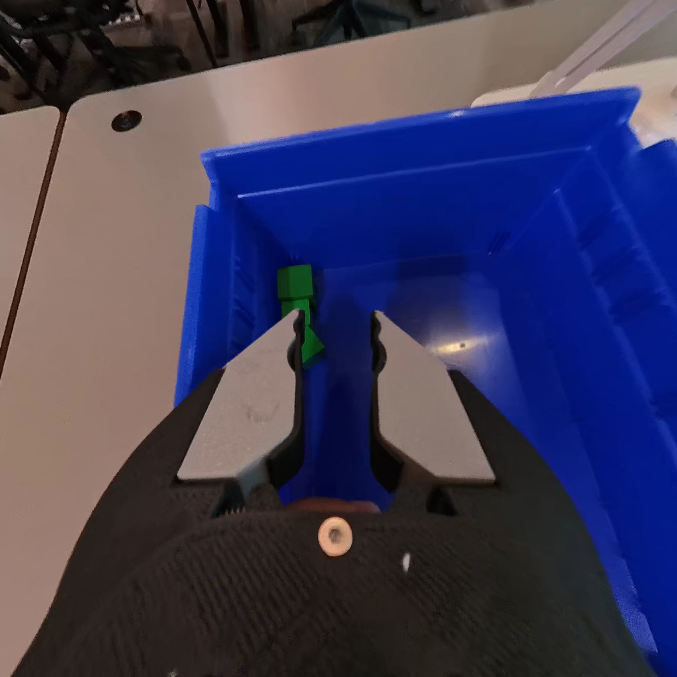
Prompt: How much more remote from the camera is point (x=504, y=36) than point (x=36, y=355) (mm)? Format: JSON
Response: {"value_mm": 85}

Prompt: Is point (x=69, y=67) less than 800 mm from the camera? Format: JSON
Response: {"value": false}

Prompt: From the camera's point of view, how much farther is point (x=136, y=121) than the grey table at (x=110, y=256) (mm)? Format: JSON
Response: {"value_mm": 61}

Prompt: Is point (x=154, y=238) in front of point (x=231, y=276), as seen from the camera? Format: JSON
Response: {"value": false}

